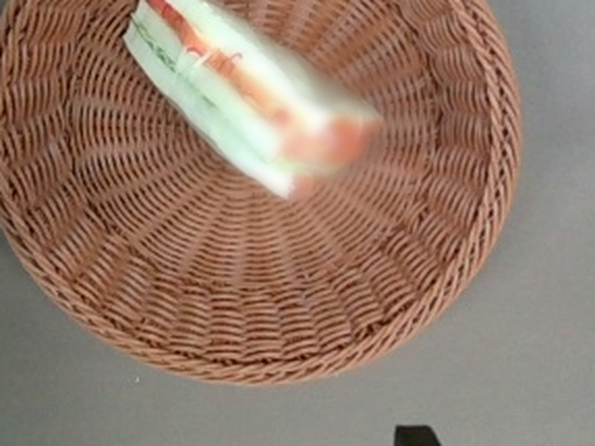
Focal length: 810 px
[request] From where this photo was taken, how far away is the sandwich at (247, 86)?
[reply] 37.0 centimetres.
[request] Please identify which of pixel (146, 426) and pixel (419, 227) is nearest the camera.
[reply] Pixel (419, 227).
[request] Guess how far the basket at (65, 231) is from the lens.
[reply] 47.3 centimetres.
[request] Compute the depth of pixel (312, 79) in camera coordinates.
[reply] 38.6 centimetres.
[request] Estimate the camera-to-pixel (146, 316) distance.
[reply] 49.2 centimetres.
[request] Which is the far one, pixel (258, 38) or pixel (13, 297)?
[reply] Pixel (13, 297).
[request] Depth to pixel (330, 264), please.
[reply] 50.3 centimetres.
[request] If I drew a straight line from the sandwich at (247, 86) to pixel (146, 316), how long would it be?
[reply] 18.4 centimetres.
